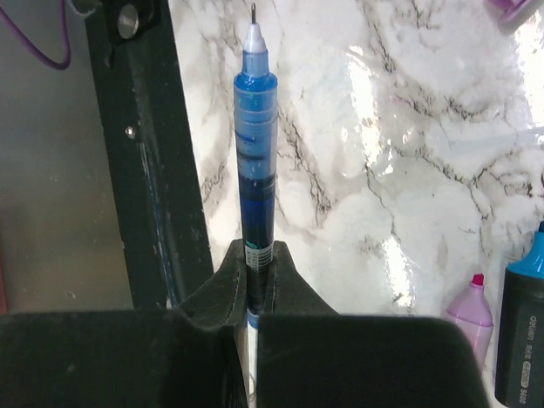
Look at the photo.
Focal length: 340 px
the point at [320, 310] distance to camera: 7.8 cm
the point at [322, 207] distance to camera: 23.3 cm
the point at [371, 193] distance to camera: 21.4 cm
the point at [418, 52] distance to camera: 19.1 cm
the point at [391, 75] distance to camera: 20.0 cm
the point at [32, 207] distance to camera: 47.4 cm
